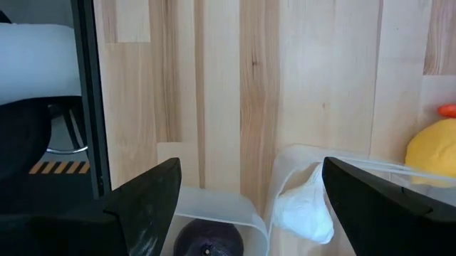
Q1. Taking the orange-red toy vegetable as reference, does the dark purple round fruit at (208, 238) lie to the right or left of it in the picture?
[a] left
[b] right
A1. a

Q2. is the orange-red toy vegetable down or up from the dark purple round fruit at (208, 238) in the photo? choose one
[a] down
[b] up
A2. b

